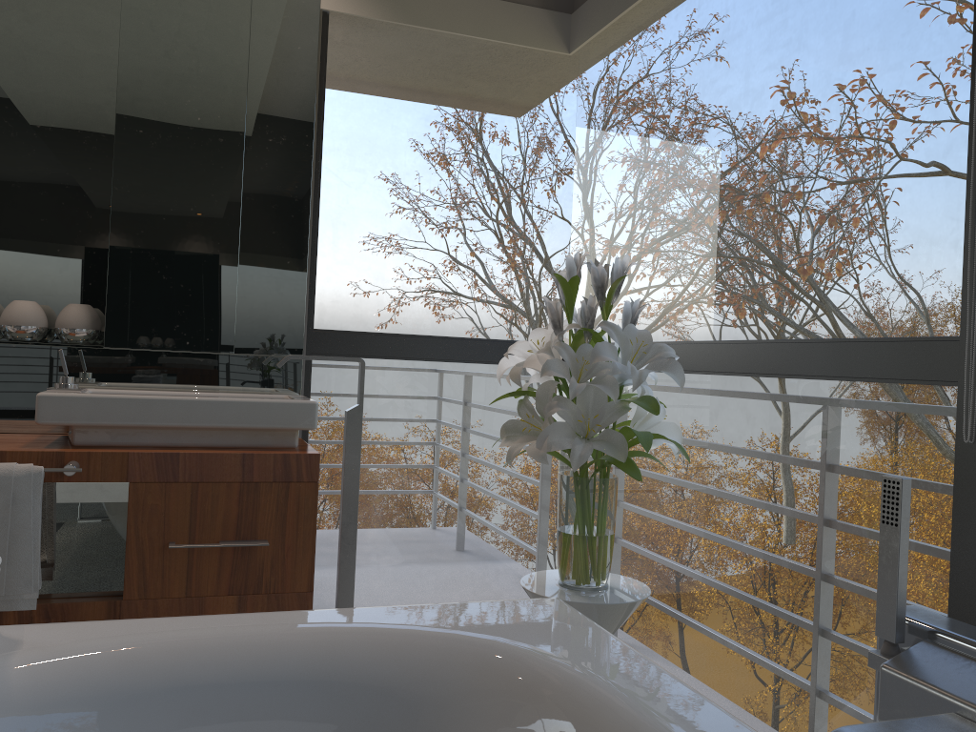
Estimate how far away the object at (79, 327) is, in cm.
273.8
